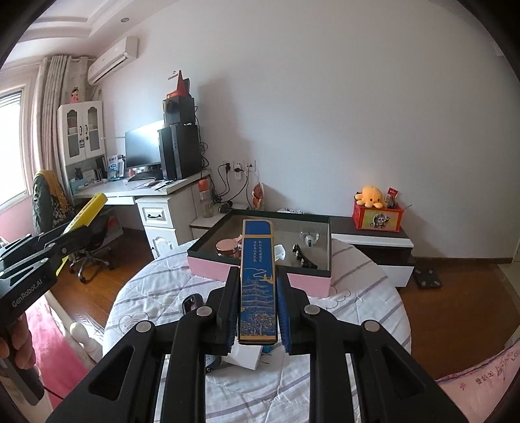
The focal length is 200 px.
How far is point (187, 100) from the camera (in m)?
1.156
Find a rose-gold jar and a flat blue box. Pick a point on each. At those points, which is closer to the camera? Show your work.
Rose-gold jar: at (227, 247), depth ≈ 39.3 cm
Flat blue box: at (258, 280), depth ≈ 10.4 cm
Compare the depths: 10.4 < 39.3
Closer: flat blue box
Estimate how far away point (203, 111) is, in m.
1.333
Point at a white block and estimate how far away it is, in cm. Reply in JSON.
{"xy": [244, 356], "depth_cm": 21.3}
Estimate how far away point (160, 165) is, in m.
1.519
